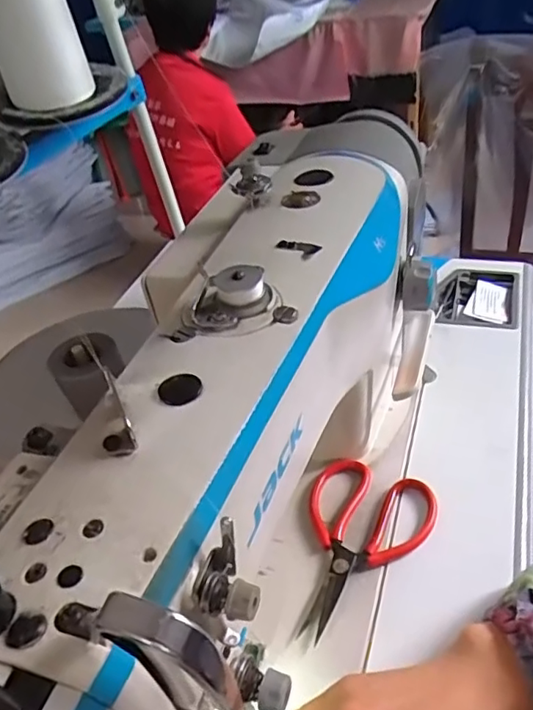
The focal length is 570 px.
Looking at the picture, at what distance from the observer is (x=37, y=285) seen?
2.27 m

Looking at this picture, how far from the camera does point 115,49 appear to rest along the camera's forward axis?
615 millimetres

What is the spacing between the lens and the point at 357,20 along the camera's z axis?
2.01 metres

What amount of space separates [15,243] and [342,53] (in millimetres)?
1358

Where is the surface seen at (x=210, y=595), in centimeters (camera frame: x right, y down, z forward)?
(-2.0, 8.8, 20.4)

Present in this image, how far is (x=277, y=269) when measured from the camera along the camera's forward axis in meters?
0.34

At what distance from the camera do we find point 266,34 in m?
1.93

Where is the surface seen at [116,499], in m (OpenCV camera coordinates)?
(-0.057, 0.056, 0.218)

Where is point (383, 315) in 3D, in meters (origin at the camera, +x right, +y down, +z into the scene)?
(0.115, -0.039, 0.553)

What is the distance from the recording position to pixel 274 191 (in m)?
0.41

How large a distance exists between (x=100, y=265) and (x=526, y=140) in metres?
1.78

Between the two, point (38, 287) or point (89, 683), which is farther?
point (38, 287)

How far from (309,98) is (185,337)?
7.100 feet

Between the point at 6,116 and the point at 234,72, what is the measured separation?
5.851 ft

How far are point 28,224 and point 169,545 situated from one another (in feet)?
7.07

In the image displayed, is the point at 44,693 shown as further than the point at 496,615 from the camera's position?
No

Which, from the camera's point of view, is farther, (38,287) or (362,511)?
(38,287)

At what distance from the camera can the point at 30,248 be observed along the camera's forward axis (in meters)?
2.17

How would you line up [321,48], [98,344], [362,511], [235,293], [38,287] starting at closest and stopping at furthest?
[235,293] < [362,511] < [98,344] < [321,48] < [38,287]

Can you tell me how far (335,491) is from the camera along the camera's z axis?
48.1cm

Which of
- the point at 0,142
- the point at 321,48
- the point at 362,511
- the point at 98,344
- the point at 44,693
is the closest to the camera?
the point at 44,693

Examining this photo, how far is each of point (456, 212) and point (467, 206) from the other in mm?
340

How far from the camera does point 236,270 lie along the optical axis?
1.010 feet
